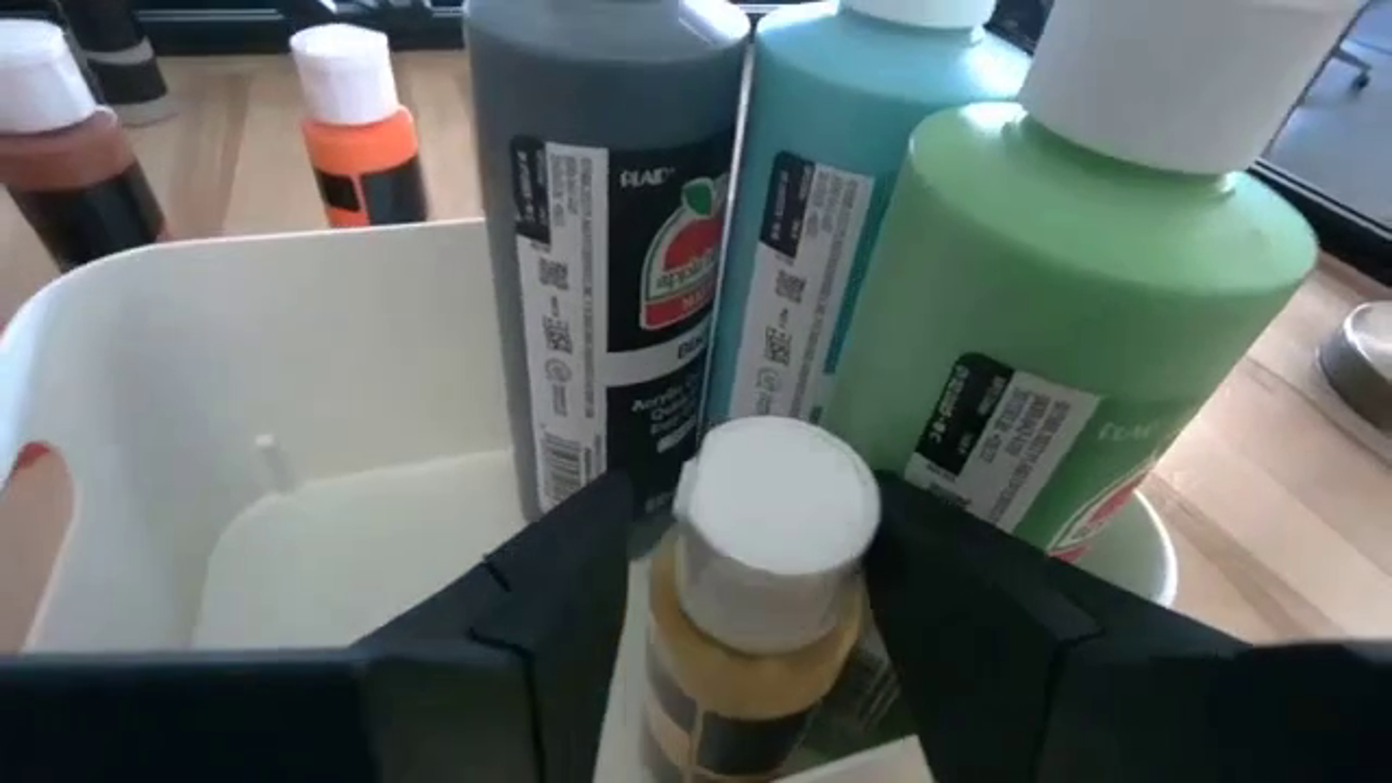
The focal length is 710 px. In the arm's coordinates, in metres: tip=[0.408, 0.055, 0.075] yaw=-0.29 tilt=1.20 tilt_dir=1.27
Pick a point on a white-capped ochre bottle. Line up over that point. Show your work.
White-capped ochre bottle: at (773, 570)
Going straight down, the gripper lands at: (761, 505)
Offset right in the image ≈ -0.001 m
Offset up in the image ≈ -0.020 m
Image right, in the arm's axes = (cos(yaw), sin(yaw)) = (cos(-0.29), sin(-0.29)) = (0.958, -0.286)
Image up, in the arm's axes = (-sin(yaw), cos(yaw)) = (0.286, 0.958)
Move = offset right × image right + offset up × image up = -0.001 × (0.958, -0.286) + (-0.020) × (0.286, 0.958) = (-0.007, -0.019) m
Goal = tip + move = (0.408, 0.055) + (-0.007, -0.019) = (0.401, 0.036) m
Distance to move = √((-0.007)² + (-0.019)²) = 0.02025 m
Lined up before the move (within 0.02 m)? 0.02025 ≥ 0.02, so no
